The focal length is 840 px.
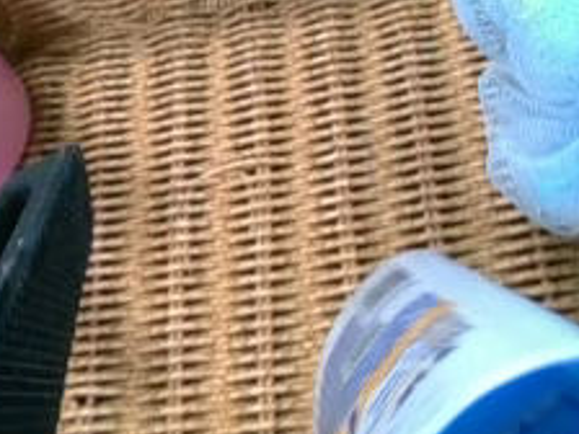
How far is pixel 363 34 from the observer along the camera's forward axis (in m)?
0.30

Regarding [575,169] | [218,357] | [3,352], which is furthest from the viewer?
[218,357]

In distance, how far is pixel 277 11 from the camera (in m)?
0.31

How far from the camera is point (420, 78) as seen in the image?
0.29m

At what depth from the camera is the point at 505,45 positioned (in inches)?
7.75

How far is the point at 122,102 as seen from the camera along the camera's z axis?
0.31 metres

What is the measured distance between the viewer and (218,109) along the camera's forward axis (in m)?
0.30

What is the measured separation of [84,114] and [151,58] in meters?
0.03

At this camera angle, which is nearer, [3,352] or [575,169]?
[3,352]

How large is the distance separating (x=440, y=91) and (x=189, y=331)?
0.382ft

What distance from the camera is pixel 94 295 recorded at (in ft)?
0.92

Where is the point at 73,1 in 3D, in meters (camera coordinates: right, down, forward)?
(-0.081, -0.081, 0.312)

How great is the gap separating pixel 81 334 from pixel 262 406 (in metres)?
0.07

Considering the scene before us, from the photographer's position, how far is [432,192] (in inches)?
10.64

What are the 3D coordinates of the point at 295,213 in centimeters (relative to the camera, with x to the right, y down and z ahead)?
(0.2, -0.1, 27.7)

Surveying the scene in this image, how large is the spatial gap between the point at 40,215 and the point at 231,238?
175 millimetres

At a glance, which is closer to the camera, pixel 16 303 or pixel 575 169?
pixel 16 303

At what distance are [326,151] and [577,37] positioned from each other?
119 mm

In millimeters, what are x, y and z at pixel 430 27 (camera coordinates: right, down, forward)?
(51, -68, 297)

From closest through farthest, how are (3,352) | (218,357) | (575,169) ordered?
(3,352) < (575,169) < (218,357)

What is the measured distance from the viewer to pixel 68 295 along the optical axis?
113 millimetres

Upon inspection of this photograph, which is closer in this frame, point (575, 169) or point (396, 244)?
point (575, 169)

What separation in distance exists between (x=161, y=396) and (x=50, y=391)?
0.521 ft
